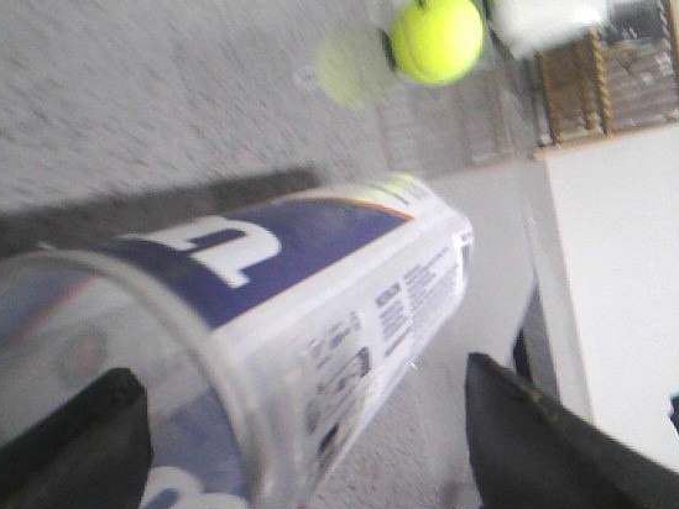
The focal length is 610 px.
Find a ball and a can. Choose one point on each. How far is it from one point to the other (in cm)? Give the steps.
Ball: at (435, 33), depth ≈ 40.4 cm
Can: at (269, 321), depth ≈ 11.3 cm
Gap across the image ≈ 19.0 cm
Depth gap = 40.4 - 11.3 = 29.1 cm
Total distance = √(gap across the image² + depth gap²) = √(19.0² + 29.1²) = 34.8 cm
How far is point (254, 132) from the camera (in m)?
0.234
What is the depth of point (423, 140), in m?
0.457
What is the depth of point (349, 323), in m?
0.134
